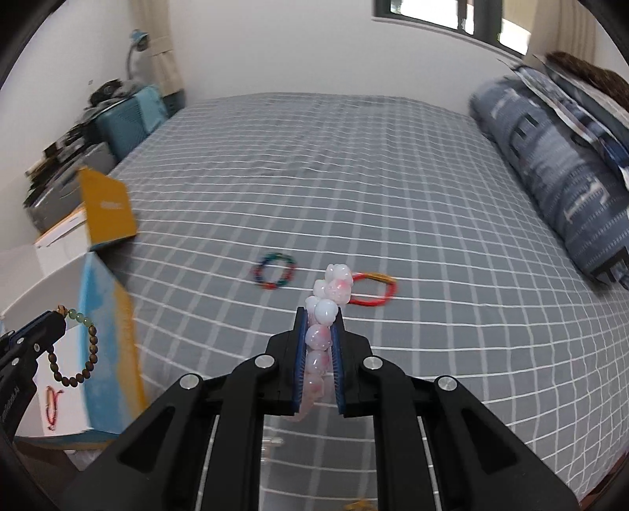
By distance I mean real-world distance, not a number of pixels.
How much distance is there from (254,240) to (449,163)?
584 mm

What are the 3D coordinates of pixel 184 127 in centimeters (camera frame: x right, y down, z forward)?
(-57.5, -54.5, 79.8)

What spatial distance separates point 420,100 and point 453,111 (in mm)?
162

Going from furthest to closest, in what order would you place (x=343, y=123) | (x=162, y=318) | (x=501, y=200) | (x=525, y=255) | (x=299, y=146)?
(x=343, y=123) > (x=299, y=146) > (x=501, y=200) > (x=525, y=255) > (x=162, y=318)

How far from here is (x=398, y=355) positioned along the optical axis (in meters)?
0.257

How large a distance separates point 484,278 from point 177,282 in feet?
1.598

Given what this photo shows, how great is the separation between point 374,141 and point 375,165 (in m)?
0.146

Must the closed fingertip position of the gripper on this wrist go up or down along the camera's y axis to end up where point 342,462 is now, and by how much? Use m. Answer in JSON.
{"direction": "down", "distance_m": 0.171}

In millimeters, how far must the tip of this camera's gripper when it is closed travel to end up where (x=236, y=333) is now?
191

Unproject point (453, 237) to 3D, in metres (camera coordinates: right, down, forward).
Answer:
(0.243, -0.035, 0.398)

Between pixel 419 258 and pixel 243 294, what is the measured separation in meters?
0.270

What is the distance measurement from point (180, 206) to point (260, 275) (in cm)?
29.5

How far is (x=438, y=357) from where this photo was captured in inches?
9.86

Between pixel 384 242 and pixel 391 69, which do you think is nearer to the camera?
pixel 384 242

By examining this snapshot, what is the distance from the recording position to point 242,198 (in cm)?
47.9

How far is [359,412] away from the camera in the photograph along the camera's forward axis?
62mm

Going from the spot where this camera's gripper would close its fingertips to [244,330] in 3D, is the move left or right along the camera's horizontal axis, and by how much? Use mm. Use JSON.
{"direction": "left", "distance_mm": 96}

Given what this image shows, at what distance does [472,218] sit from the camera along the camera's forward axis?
1.440 feet

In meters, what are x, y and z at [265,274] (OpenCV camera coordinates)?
(-0.079, 0.027, 0.342)

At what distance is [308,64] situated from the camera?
795 millimetres

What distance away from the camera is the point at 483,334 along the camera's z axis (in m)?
0.263

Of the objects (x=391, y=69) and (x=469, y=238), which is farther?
(x=391, y=69)

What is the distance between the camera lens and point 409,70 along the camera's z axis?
2.423ft

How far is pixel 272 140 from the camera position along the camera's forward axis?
685mm

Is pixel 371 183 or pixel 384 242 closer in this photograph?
pixel 384 242

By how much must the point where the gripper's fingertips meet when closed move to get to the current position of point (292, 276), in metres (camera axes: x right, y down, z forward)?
(-0.041, -0.008, 0.211)

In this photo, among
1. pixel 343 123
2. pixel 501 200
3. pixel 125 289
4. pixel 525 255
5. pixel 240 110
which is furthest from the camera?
pixel 240 110
